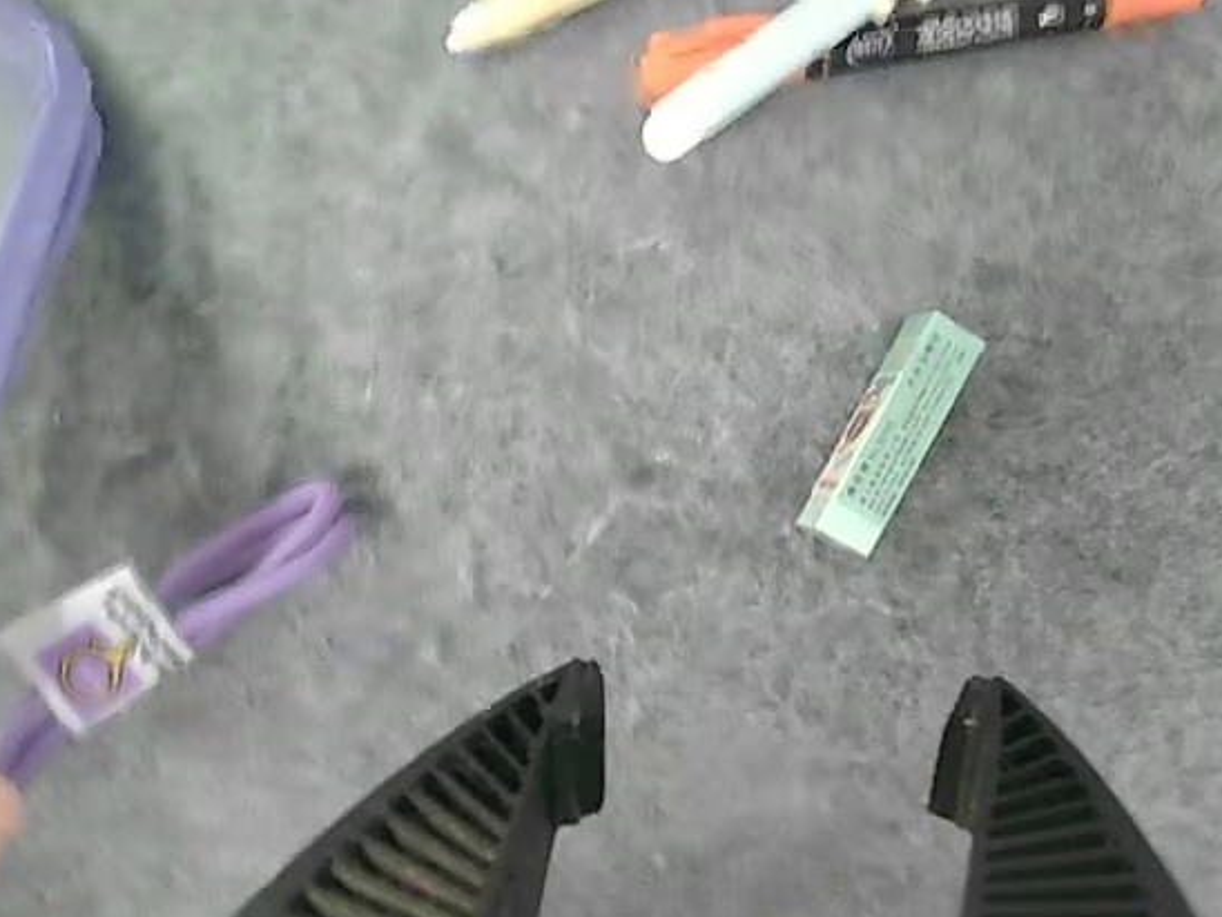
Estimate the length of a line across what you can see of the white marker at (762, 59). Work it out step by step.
Physical span ≈ 1.2 cm
Edge pixels: (748, 38), (779, 85)
Span in the image = √((779 − 748)² + (85 − 38)²) = 56 px
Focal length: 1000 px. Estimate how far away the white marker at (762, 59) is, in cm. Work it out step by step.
Distance = focal length × physical span ÷ span in the image = 1000 × 1.2 ÷ 56 = 21.4 cm
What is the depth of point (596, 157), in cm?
25.5
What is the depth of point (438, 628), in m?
0.256
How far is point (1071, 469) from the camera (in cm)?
25.8
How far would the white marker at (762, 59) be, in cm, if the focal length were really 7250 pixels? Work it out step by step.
Distance = focal length × physical span ÷ span in the image = 7250 × 1.2 ÷ 56 = 155.4 cm
